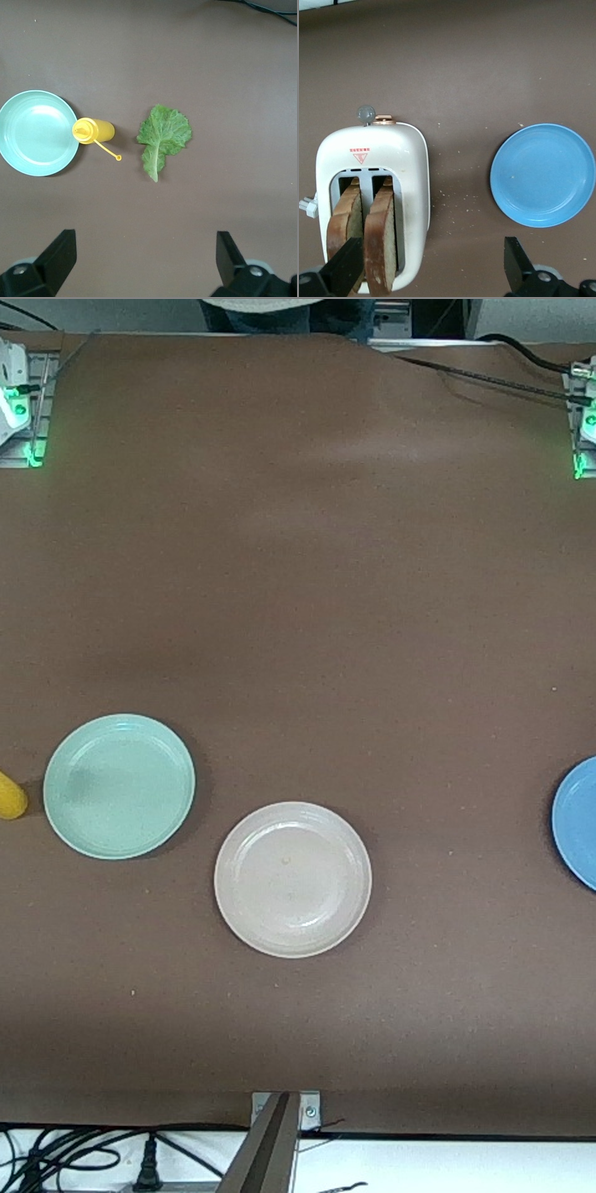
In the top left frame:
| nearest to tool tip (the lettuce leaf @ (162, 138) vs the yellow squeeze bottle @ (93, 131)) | The yellow squeeze bottle. |
